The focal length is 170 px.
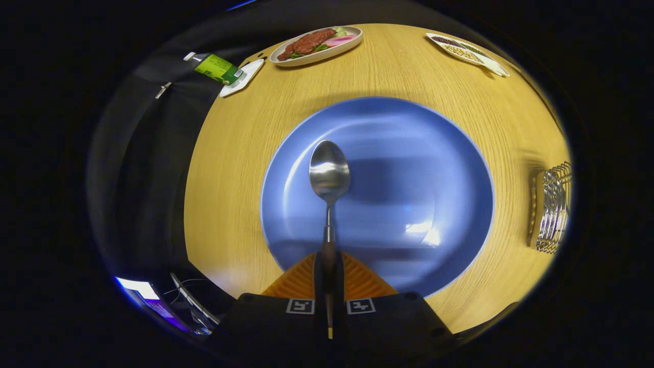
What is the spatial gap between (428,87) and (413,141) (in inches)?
3.86

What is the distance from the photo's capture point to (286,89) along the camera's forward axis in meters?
0.211

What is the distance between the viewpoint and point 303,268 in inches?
4.34

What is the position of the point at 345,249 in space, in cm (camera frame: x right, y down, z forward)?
(1.2, 5.9, 14.0)

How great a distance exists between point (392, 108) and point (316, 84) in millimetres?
132

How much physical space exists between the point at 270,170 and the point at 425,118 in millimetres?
151

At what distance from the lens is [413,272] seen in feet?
0.374

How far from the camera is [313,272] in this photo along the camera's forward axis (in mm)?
104

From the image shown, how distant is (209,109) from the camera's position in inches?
21.27

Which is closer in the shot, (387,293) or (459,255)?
(387,293)

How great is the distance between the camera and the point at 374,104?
0.129m

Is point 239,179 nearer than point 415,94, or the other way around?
point 415,94

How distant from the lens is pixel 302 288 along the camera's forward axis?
8.3cm

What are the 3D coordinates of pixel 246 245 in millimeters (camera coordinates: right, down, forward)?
(-115, 84, 195)

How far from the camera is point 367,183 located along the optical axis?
141 millimetres

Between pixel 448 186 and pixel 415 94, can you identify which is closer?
pixel 448 186

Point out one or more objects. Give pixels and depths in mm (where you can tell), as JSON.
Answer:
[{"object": "plate", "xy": [409, 153], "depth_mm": 130}, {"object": "holder", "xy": [552, 207]}]

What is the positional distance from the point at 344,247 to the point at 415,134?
13.2cm
